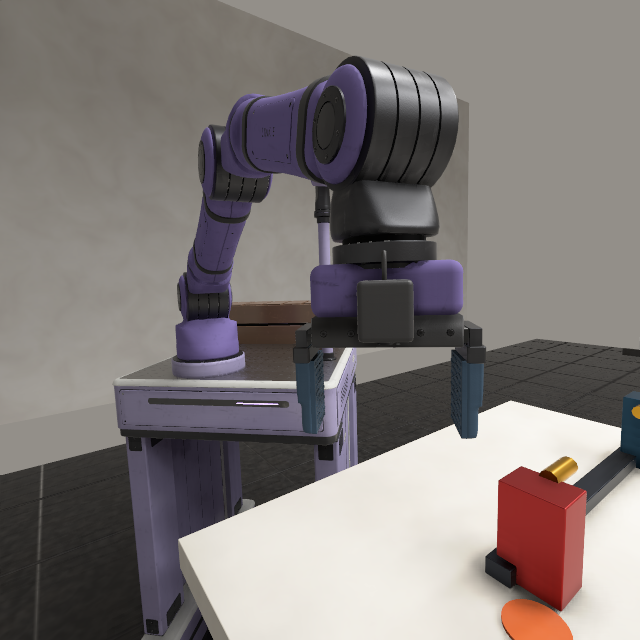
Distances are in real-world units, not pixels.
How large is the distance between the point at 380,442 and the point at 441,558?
223.7 cm

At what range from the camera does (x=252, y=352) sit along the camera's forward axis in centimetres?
123.4

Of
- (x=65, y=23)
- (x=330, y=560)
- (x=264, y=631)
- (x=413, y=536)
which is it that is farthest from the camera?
(x=65, y=23)

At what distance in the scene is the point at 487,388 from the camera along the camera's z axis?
12.589 feet

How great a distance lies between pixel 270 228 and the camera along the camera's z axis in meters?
4.653

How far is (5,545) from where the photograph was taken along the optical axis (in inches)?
68.78

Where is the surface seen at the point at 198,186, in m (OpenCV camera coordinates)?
(-1.326, -1.457, 4.109)

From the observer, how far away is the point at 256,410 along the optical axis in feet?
2.905

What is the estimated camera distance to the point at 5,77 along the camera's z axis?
3.131m

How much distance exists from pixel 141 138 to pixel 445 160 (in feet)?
14.205

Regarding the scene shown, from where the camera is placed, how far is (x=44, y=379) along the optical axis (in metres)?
3.436

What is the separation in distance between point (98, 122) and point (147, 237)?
1104mm

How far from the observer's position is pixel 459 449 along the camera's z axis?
2.803ft

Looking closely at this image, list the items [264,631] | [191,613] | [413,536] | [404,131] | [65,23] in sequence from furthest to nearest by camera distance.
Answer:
[65,23] > [191,613] > [413,536] > [264,631] > [404,131]

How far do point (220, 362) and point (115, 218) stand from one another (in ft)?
11.228

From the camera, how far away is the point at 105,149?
11.747 ft

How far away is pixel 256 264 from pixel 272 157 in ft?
14.150

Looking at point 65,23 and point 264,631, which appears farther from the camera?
point 65,23

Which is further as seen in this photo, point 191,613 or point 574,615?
point 191,613

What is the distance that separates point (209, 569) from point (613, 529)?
0.607 meters

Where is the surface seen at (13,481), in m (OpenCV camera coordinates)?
(-1.888, 0.995, 2.319)

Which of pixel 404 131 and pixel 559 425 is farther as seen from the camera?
pixel 559 425

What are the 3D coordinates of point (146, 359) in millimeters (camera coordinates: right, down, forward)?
(-1812, 412, 3931)
